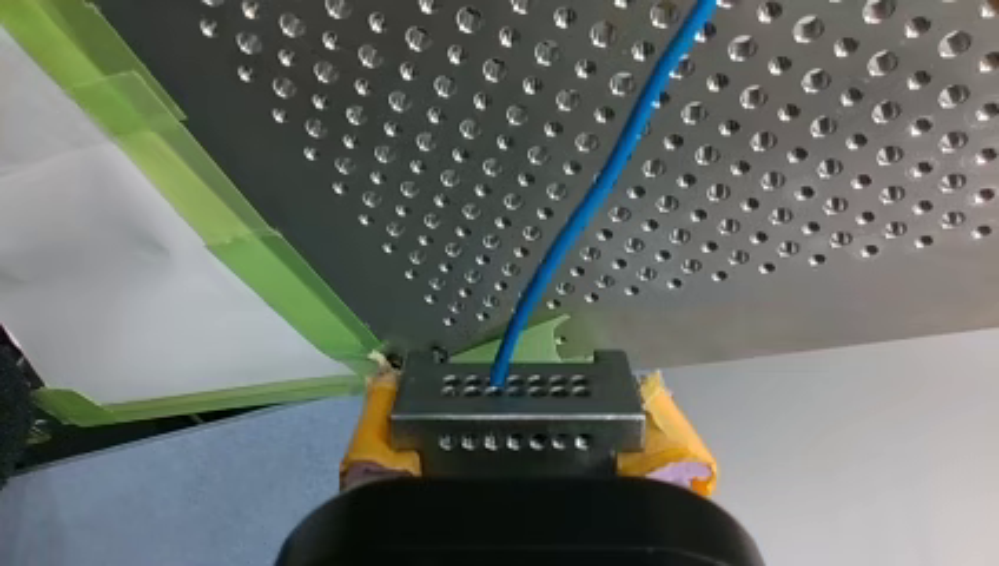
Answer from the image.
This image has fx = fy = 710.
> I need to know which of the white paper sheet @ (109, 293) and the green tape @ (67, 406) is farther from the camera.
the green tape
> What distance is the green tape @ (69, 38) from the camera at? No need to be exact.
27 centimetres
